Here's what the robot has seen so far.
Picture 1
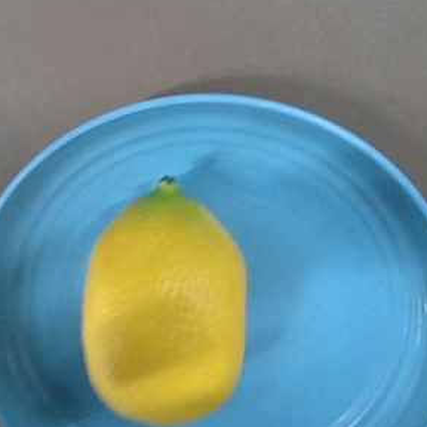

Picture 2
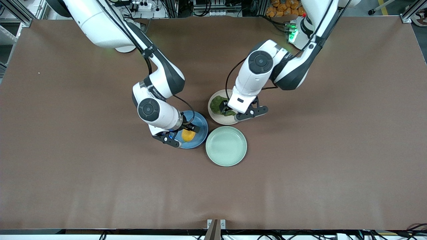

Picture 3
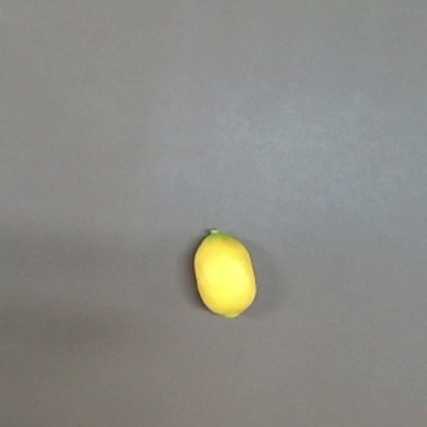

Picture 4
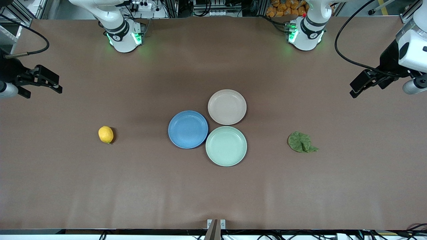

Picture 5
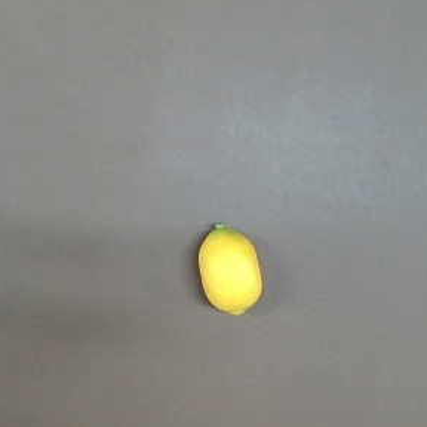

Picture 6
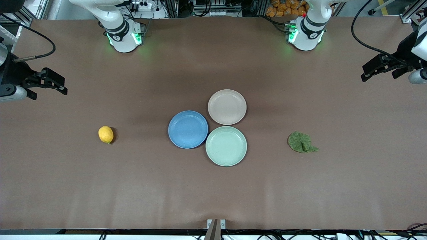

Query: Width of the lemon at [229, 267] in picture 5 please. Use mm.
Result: 59 mm.
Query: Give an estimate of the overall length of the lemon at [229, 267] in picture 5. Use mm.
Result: 90 mm.
